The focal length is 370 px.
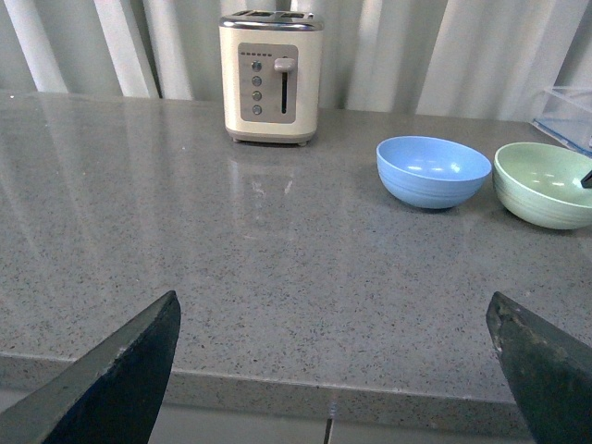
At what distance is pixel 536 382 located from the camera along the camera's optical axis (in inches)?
3.25

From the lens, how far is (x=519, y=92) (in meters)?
0.757

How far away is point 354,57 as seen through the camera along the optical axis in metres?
0.751

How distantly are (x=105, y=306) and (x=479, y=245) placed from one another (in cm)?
35.5

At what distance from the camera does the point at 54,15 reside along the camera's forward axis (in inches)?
29.78

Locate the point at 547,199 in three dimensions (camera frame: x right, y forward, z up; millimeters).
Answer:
(262, 381, 29)

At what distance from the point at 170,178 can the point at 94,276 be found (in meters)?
0.202

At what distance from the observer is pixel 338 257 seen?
354 mm

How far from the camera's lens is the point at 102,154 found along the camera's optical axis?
1.843 ft

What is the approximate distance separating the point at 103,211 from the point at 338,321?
298 mm

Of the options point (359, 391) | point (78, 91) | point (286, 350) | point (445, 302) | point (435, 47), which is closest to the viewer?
point (359, 391)

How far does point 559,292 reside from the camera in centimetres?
32.3

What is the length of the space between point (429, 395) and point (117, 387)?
0.218 metres

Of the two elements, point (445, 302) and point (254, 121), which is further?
point (254, 121)

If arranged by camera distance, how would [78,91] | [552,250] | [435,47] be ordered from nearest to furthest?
[552,250] → [435,47] → [78,91]

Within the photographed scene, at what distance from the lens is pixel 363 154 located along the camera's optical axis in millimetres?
587

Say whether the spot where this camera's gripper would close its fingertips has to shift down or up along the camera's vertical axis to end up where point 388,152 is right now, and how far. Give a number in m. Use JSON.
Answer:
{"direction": "up", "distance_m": 0.118}

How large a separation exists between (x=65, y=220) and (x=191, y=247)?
154mm

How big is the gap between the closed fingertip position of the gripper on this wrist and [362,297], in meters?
0.215

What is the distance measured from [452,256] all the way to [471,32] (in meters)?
0.564

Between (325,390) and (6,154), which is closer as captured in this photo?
(325,390)

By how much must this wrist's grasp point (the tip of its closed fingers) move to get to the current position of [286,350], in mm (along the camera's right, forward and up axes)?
(-16, 159, -65)

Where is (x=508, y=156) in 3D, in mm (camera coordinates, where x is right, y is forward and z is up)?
(272, 469, 91)

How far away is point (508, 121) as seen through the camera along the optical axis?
79.4cm

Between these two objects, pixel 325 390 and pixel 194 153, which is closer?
pixel 325 390

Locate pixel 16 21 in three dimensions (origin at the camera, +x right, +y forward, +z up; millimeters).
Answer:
(-576, 756, 424)

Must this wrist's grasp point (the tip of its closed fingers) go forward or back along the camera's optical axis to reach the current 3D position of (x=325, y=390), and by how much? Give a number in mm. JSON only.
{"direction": "forward", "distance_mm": 138}
